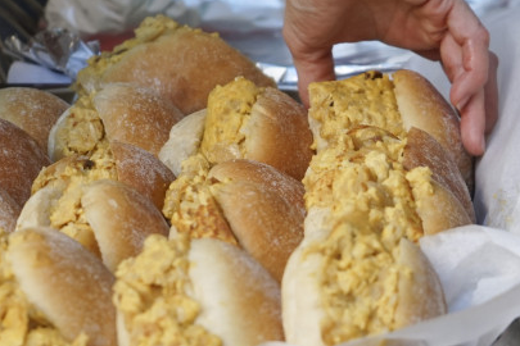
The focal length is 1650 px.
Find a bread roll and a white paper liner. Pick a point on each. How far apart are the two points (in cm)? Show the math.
Bread roll: pixel (171, 64), depth ≈ 95.8 cm
White paper liner: pixel (460, 255), depth ≈ 77.0 cm
Offset in the image plane ≈ 17.0 cm
Depth offset = 95.8 - 77.0 = 18.8 cm
Distance = √(offset in the image plane² + depth offset²) = √(17.0² + 18.8²) = 25.3 cm
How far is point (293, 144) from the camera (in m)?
0.870
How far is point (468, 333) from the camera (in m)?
0.721
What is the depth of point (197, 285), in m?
0.740
